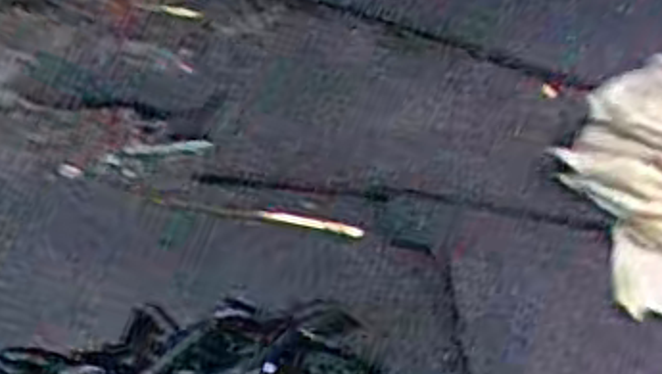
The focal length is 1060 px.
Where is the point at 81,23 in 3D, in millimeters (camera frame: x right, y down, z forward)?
(-313, -205, 1333)

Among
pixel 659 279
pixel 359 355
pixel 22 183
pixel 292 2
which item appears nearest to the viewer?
pixel 359 355

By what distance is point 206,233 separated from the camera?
3.283ft

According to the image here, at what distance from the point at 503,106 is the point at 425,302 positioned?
0.293 m

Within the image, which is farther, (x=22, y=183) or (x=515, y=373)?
(x=22, y=183)

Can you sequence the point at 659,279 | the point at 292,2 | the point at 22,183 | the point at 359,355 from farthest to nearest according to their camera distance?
the point at 292,2 → the point at 22,183 → the point at 659,279 → the point at 359,355

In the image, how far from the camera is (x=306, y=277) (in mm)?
995

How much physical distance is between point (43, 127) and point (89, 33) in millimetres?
209

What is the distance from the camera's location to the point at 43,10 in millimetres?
1361

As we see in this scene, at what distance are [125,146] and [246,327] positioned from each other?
364mm

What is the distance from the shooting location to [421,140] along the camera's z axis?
1146 mm

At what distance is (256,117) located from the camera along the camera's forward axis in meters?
1.176

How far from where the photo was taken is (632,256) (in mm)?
991

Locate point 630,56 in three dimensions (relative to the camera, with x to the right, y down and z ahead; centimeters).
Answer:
(33.2, -14.5, 119.3)

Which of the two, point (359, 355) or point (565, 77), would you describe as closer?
point (359, 355)

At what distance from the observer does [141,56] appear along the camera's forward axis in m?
1.296

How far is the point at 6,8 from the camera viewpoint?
1.362 meters

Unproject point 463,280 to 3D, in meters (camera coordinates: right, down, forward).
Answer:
(0.121, 0.086, 0.974)

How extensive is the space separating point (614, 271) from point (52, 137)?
1.972 ft

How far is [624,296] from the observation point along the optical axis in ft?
3.204

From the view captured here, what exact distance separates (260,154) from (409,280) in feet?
0.990

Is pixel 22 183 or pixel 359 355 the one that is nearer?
pixel 359 355

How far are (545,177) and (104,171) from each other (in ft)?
1.470
